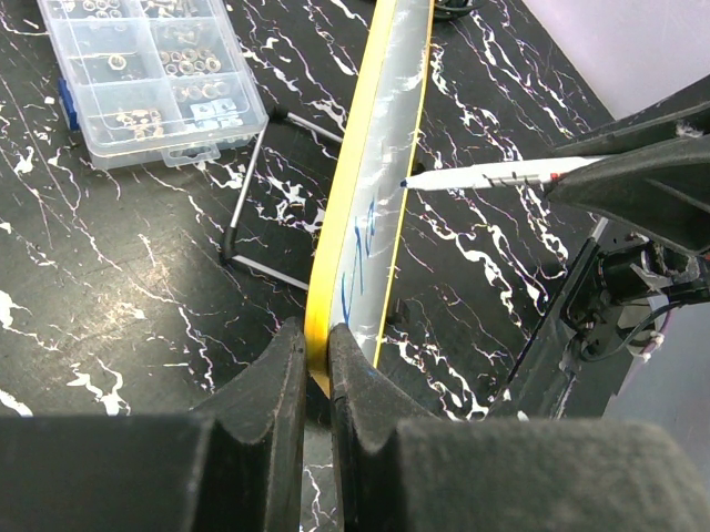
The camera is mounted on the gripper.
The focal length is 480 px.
### Report the point-to-point distance between point <295, 282> and point <3, 186>. Use inches. Round it.
Around 9 inches.

### For this image, determine the depth of point <295, 282>. Use inches. Round it.
Around 15 inches.

### camera to point <3, 186> distance pls
Use inches. Round it.
Around 12 inches.

### How far does the camera sit from point <182, 132> (inches)? Round it.
Around 13 inches.

### What's the depth of point <37, 297> in this frame (inches)? Round it.
Around 12 inches.

### Depth check: is point <493, 205> in front of point <308, 346> from the camera's point of view? Write 1 for yes and 0 for no.
0

### Can you estimate how far point <493, 205> is from point <37, 297> (inches)? Round it.
Around 17 inches.

### Compute the depth of point <638, 157> in camera coordinates. Use inches. Round it.
Around 8 inches.

